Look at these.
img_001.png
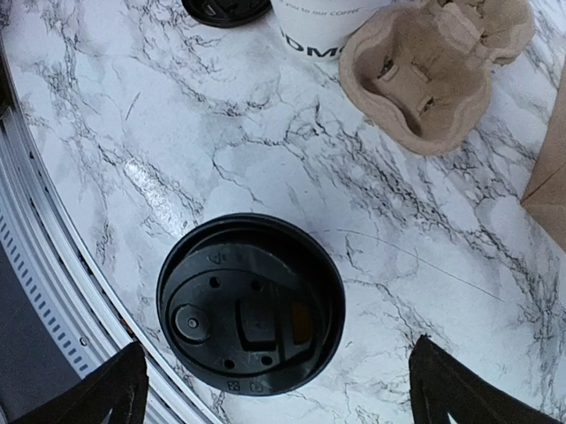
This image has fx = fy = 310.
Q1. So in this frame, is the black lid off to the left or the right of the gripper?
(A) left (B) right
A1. A

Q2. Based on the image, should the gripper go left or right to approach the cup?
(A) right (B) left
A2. A

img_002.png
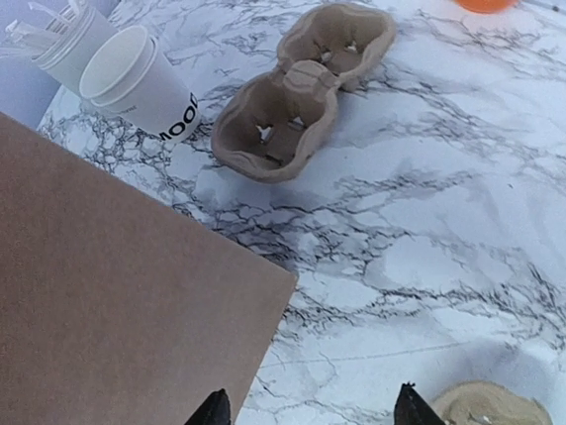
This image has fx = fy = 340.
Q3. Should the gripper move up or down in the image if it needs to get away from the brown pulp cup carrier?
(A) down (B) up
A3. A

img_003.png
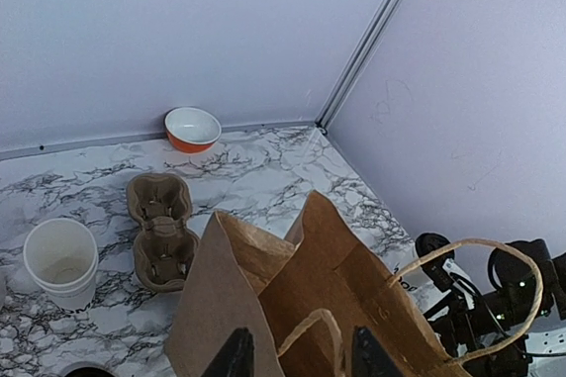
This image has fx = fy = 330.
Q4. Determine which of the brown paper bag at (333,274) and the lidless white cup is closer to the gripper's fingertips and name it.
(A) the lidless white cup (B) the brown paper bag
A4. B

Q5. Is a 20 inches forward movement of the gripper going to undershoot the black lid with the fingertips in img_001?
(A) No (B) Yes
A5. A

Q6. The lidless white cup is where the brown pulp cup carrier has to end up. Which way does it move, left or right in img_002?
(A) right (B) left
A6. B

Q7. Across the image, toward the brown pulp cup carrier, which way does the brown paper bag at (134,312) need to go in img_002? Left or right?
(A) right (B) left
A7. A

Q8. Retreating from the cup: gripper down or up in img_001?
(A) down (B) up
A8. A

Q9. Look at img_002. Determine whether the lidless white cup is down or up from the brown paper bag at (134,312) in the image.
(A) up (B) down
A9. A

